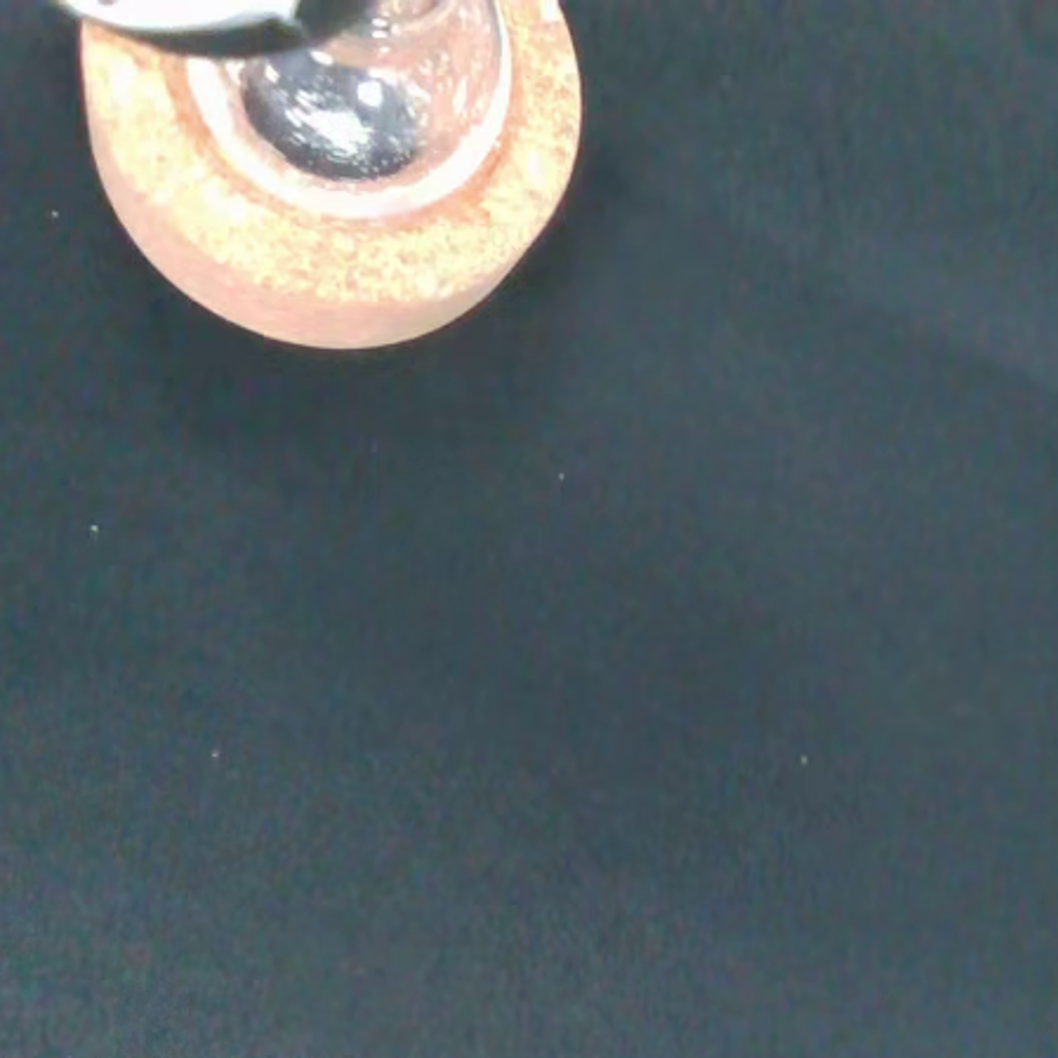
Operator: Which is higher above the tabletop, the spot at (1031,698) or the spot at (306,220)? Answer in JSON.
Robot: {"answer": "spot at (306,220)"}
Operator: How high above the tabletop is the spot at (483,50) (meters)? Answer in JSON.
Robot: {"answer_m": 0.041}
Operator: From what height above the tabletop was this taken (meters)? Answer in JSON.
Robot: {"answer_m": 0.264}
